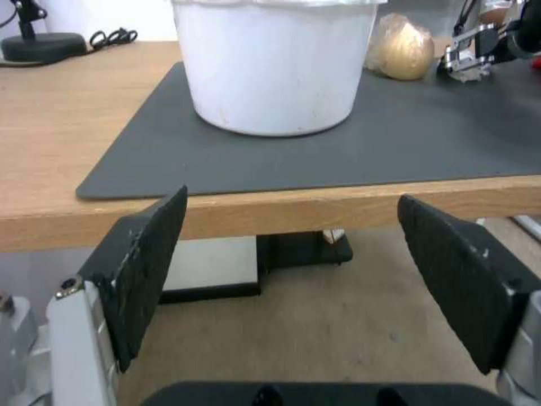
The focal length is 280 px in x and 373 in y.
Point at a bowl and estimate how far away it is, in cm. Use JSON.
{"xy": [276, 67], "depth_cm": 23.2}
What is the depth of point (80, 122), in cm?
31.0
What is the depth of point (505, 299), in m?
0.072
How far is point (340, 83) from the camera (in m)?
0.261
